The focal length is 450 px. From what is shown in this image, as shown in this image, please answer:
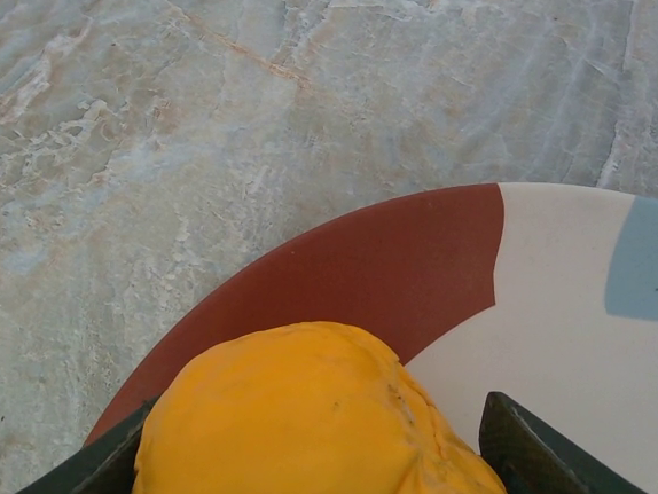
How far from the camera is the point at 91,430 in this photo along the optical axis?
0.11 m

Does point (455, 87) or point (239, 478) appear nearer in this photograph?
point (239, 478)

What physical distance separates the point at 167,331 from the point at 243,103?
0.07 metres

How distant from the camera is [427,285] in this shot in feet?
0.39

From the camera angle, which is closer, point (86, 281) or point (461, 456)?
point (461, 456)

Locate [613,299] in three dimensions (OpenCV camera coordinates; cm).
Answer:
(7.5, 1.4, 11.8)

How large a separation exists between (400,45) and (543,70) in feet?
0.15

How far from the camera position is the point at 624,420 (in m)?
0.11

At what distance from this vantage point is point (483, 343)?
11.7 centimetres

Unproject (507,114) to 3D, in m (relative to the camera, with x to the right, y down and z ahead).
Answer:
(0.053, -0.040, 0.135)

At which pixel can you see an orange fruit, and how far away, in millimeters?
(306, 425), 55 millimeters

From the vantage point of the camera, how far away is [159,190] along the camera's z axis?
133mm

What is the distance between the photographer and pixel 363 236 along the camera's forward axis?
0.12 meters

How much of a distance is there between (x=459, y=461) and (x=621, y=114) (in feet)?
0.39

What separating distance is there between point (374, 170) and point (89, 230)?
0.282 feet

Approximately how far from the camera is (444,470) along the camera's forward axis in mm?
64

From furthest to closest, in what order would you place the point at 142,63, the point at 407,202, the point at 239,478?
the point at 142,63 → the point at 407,202 → the point at 239,478

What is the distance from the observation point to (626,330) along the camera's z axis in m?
0.12
